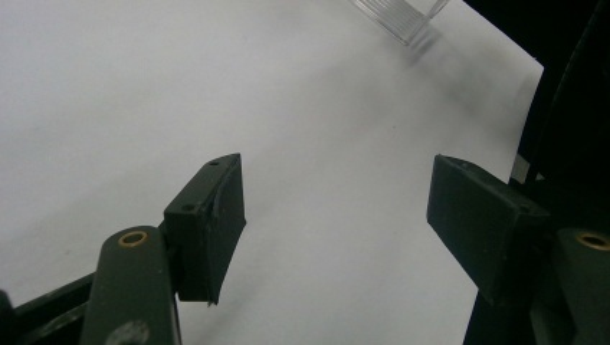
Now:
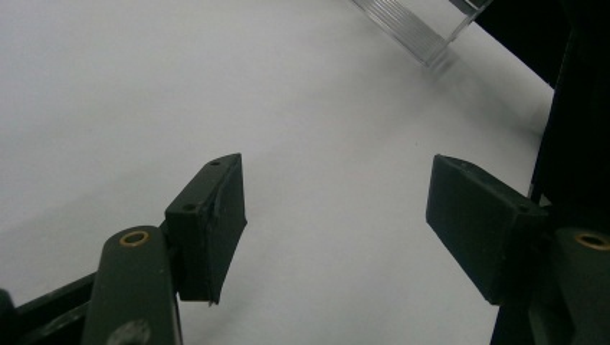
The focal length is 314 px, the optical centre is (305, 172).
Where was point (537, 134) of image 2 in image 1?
[522, 109]
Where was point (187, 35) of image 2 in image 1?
[150, 27]
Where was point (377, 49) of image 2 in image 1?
[355, 31]
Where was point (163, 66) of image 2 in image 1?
[124, 62]
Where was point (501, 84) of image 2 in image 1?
[485, 60]
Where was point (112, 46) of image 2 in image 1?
[67, 43]
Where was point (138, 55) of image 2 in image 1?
[96, 51]
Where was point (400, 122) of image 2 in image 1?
[381, 107]
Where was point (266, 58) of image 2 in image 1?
[237, 47]
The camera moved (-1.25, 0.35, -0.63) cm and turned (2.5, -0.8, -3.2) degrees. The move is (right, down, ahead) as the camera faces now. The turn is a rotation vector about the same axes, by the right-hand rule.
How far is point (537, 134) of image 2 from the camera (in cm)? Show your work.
Match in image 1: (522, 109)
Lens distortion: small
With the camera's turn undone = (522, 109) rotated by (-2.5, 0.8, 3.2) degrees = (530, 135)
Disparity in x = 530 - 537 = -7 px, too small to triangulate
Estimated depth ≈ 38.0 cm
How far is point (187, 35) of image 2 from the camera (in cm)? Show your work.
Match in image 1: (150, 27)
Lens distortion: small
With the camera's turn undone = (150, 27) rotated by (-2.5, 0.8, 3.2) degrees = (166, 36)
Disparity in x = 166 - 187 = -21 px
Pixels from centre = 166 - 305 = -139 px
Depth = (focal length × move right - pixels from centre × move ahead) / disparity = (314 × (-1.25) - (-139) × (-0.63)) / (-21) = (-392.5 - 87.57) / (-21) = -480.07 / (-21) = 22.9 cm
